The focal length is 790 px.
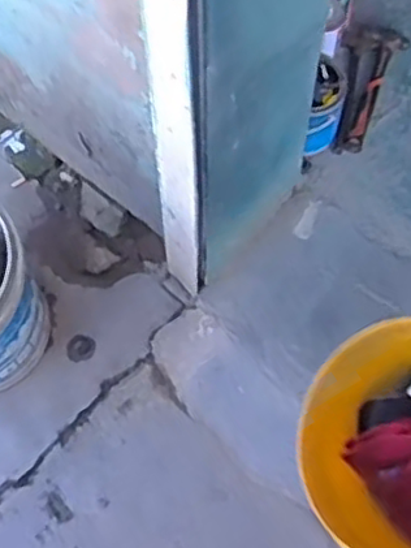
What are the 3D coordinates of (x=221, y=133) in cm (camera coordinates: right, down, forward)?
(2.3, -20.4, 112.8)

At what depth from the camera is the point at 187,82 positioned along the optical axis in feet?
3.199

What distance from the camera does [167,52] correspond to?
0.959m

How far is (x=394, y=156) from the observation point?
165.7 centimetres

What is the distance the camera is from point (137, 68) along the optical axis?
1.114 metres

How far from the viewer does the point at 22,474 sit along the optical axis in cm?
148.7

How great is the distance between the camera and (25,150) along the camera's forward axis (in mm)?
1706

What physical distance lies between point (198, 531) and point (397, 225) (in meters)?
0.694

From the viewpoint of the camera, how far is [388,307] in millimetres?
1522

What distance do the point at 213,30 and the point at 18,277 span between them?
0.532m

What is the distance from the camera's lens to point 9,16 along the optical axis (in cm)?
130.2

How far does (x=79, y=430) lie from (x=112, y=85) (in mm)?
654

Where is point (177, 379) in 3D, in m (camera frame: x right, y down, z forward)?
(-0.054, 0.199, 1.534)

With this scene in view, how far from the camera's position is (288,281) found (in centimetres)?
155.2

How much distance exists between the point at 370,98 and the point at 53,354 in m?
0.860

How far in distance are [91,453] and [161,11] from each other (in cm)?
88.7

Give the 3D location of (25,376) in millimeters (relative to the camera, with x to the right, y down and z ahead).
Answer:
(-342, 192, 1521)

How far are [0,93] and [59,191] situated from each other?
0.785 feet
